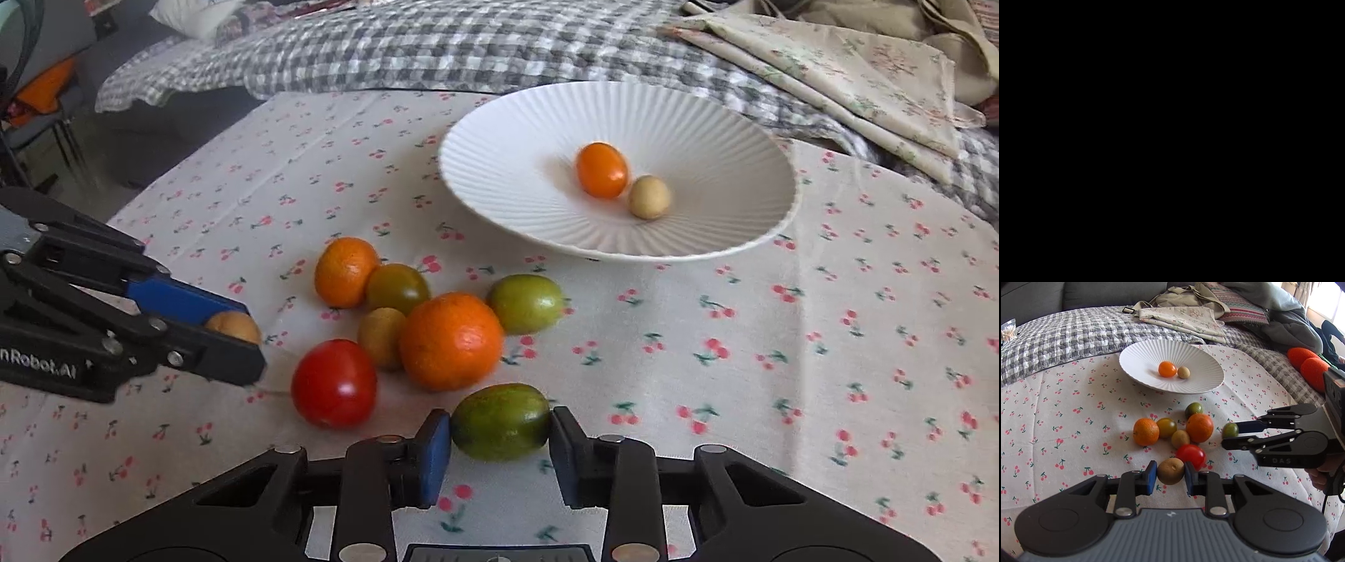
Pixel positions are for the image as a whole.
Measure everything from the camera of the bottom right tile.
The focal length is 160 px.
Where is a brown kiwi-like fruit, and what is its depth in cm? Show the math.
Location: (1170, 471)
Endpoints: (1170, 458), (1170, 485)
Size in the image = 485 − 458 = 27 px
Physical size ≈ 2.4 cm
Depth = focal length × physical size / size in the image = 160 × 2.4 / 27 = 14.2 cm
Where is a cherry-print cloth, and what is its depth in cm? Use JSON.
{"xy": [1065, 420], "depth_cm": 21.7}
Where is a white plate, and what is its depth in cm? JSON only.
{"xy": [1138, 353], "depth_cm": 32.2}
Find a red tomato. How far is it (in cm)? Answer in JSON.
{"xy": [1190, 455], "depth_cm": 18.9}
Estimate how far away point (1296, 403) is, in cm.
35.2
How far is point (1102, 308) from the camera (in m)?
0.545
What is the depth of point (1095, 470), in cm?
18.2
